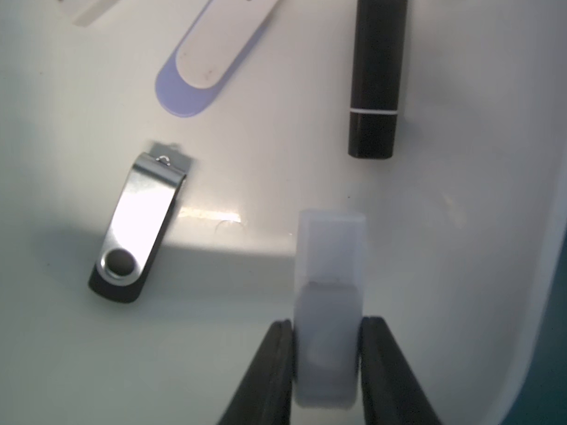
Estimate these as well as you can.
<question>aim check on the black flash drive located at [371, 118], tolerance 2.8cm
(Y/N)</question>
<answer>N.</answer>
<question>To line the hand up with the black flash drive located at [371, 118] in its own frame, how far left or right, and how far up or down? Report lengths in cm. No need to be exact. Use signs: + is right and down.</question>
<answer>2, -5</answer>
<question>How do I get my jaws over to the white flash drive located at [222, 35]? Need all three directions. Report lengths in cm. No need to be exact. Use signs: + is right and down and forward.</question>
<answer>-3, -8, 6</answer>
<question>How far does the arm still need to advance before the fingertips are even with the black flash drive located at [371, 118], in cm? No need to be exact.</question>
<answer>6</answer>
